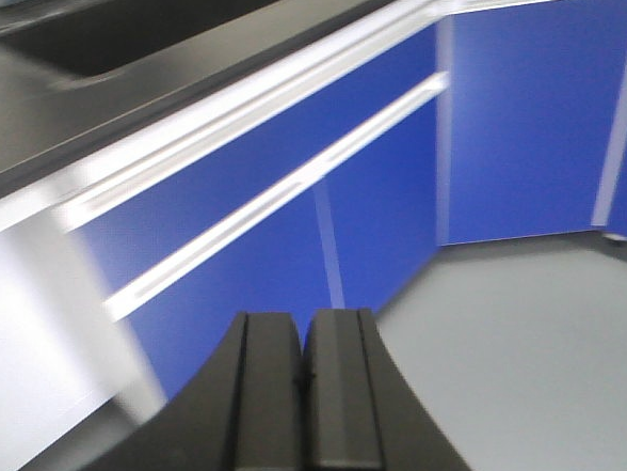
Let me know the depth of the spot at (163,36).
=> roughly 113 cm
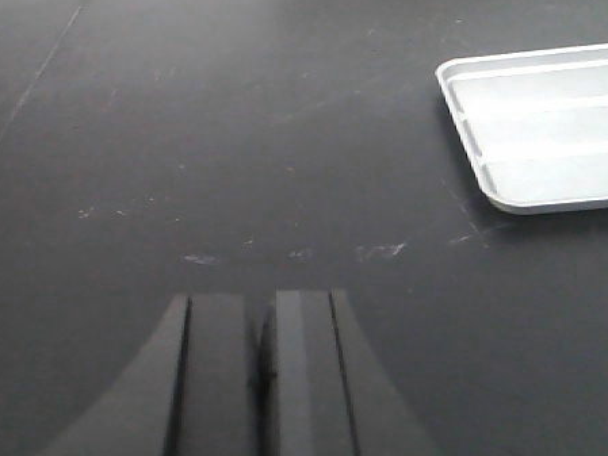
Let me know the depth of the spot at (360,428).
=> roughly 8 cm
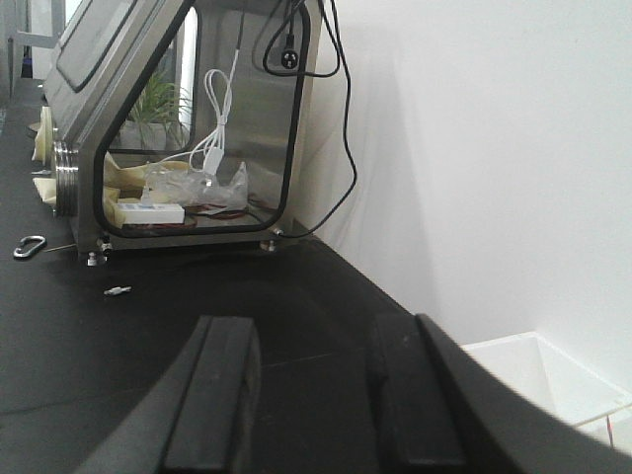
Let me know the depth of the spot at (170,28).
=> roughly 84 cm
